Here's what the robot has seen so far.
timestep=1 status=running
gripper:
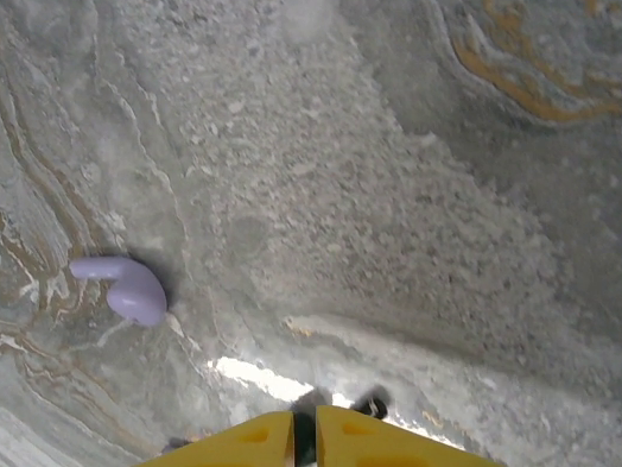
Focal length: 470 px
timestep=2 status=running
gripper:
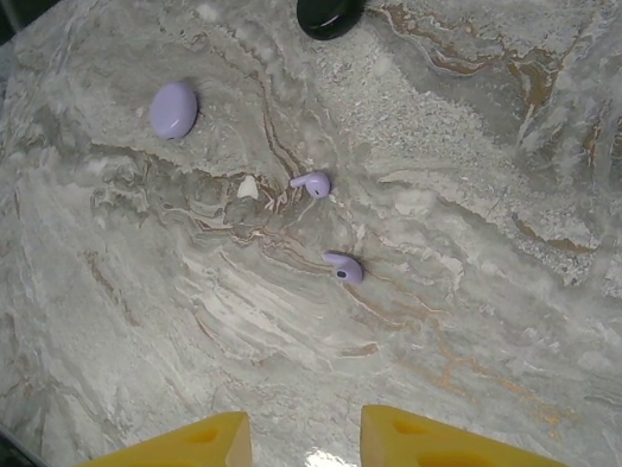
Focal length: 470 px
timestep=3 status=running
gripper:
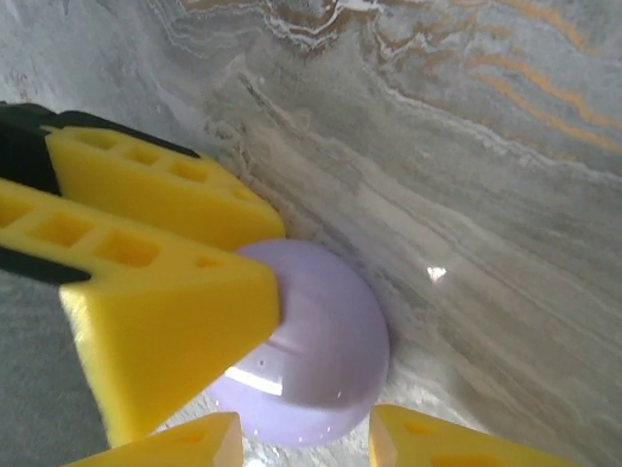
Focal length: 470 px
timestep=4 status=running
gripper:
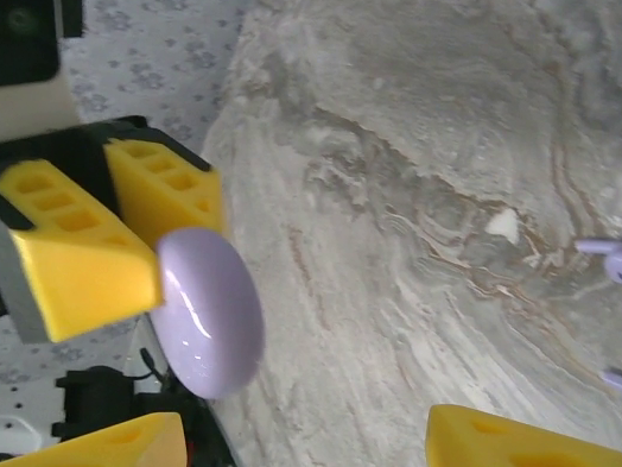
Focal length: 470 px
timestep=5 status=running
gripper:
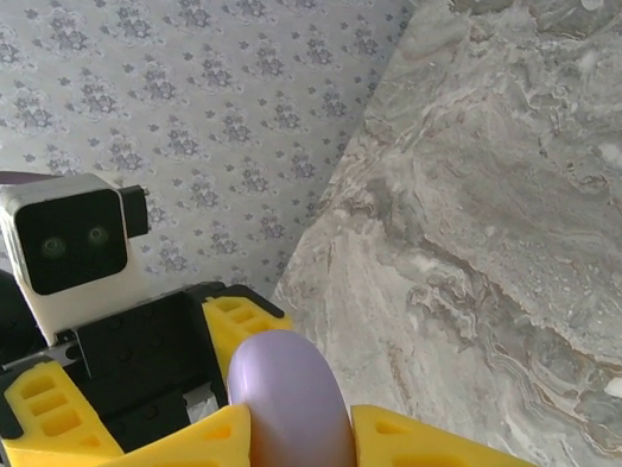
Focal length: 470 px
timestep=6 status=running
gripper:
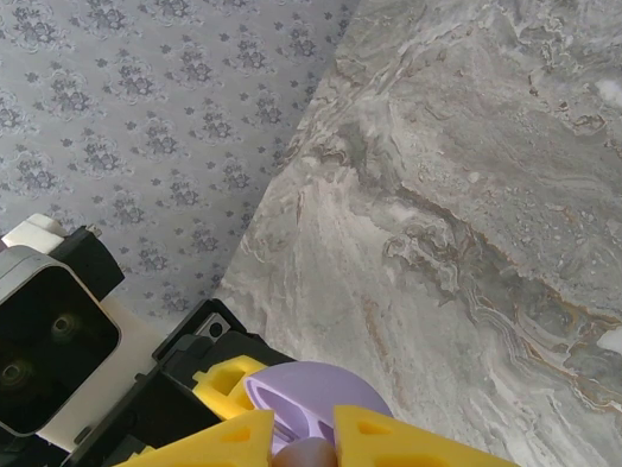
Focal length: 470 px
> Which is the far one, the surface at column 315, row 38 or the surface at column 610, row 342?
the surface at column 315, row 38
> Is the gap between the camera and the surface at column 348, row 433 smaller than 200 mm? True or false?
true
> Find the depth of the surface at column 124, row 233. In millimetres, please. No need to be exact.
692 mm
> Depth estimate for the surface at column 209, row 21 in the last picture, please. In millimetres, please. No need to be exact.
661 mm
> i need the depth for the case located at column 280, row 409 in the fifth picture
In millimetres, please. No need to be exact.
83 mm
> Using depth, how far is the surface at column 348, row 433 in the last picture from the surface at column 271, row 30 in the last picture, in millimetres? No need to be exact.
716 mm
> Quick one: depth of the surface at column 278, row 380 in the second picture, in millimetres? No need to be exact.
304 mm
